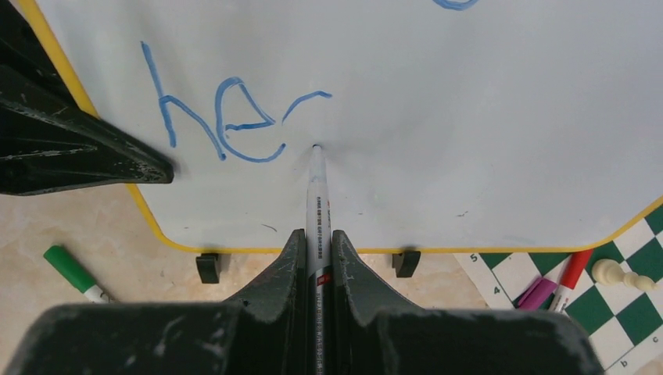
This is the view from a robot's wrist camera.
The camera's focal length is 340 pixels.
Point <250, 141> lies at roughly 6.9 in from the camera.
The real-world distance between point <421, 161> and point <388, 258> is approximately 4.8 in.
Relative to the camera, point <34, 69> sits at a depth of 5.8 in.
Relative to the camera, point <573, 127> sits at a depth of 6.9 in.
